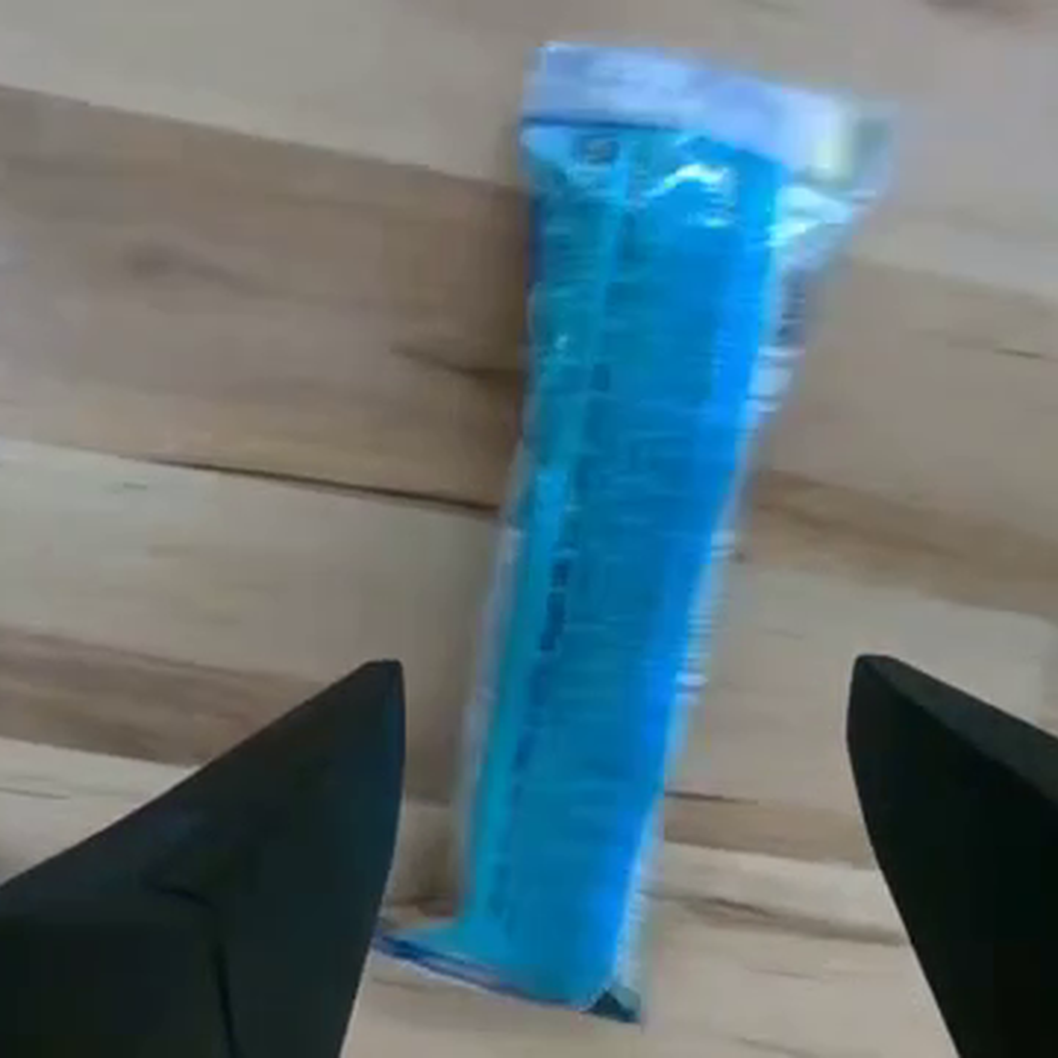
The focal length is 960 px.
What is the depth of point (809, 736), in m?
0.15
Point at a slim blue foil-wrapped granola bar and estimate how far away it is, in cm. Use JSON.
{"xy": [648, 530], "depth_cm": 11.7}
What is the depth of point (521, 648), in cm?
12.2
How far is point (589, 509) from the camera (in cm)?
11.7
